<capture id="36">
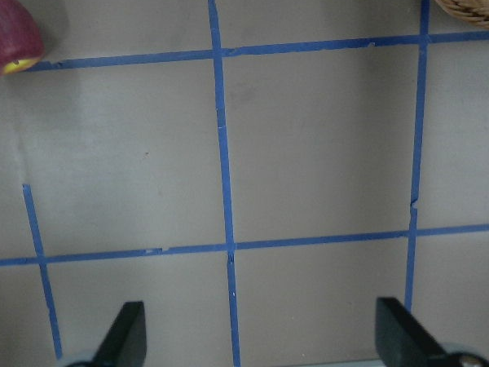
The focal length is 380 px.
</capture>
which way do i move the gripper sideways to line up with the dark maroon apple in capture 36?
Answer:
left
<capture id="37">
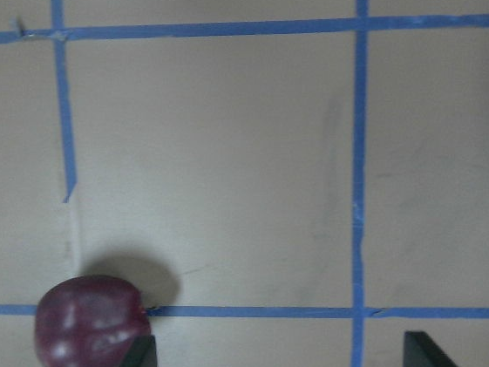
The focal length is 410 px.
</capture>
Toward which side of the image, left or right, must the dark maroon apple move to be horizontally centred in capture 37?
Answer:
right
